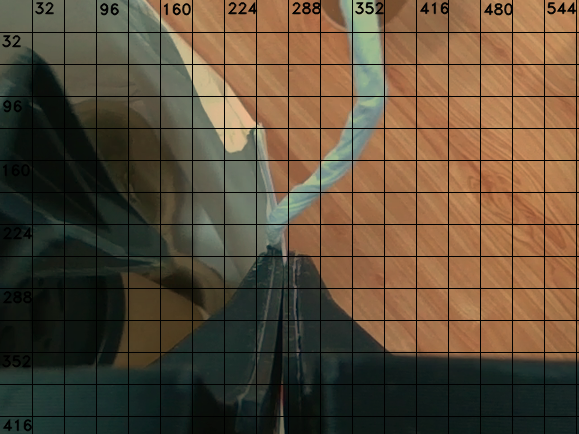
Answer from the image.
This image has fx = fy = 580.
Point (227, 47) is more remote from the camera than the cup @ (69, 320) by one hundred sixty-five millimetres.
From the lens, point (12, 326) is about two hundred sixty-four millimetres away.
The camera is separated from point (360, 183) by four hundred fifteen millimetres.
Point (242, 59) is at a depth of four hundred twenty-four millimetres.
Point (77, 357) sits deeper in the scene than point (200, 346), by one hundred seventy millimetres.
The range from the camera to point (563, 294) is four hundred ten millimetres.
